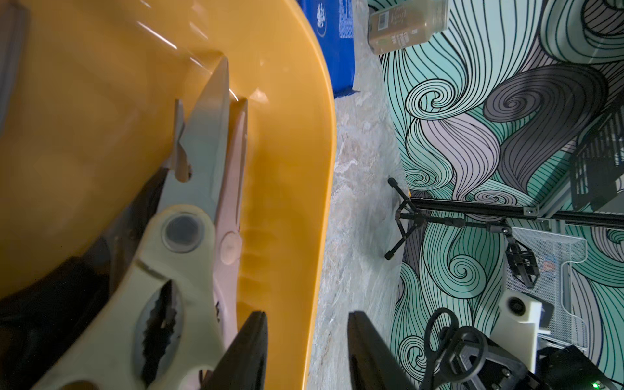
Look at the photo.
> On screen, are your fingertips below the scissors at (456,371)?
No.
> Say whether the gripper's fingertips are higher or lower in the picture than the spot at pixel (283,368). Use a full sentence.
The gripper's fingertips are higher in the picture.
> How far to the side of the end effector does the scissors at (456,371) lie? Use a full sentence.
To line the gripper up with the scissors at (456,371), it needs to move 178mm to the right.
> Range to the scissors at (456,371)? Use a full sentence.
From where the picture was taken, the scissors at (456,371) is about 261mm away.
